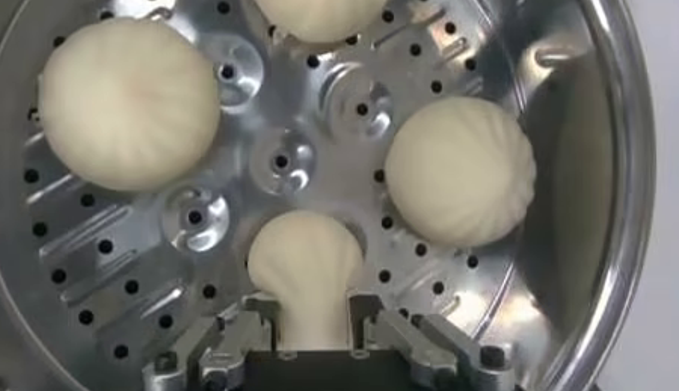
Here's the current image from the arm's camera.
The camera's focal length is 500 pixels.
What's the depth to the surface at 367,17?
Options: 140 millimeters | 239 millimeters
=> 239 millimeters
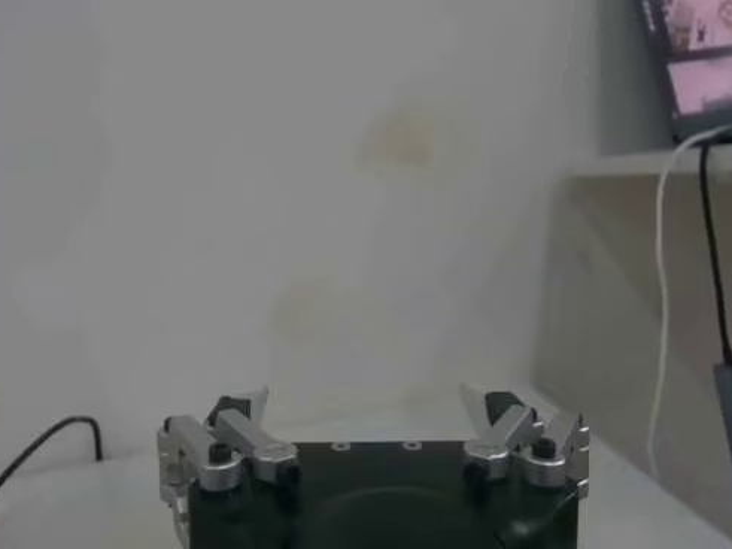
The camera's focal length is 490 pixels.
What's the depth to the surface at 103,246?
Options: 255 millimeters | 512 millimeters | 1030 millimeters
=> 512 millimeters
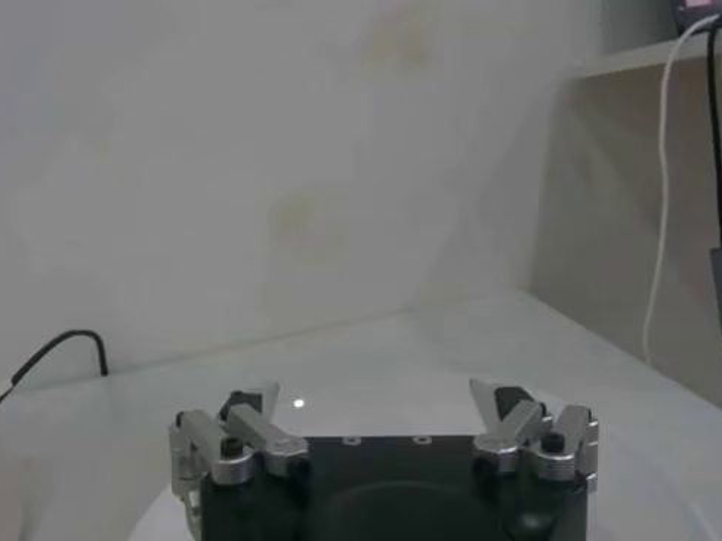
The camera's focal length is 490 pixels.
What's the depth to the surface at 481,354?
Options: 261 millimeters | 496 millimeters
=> 496 millimeters
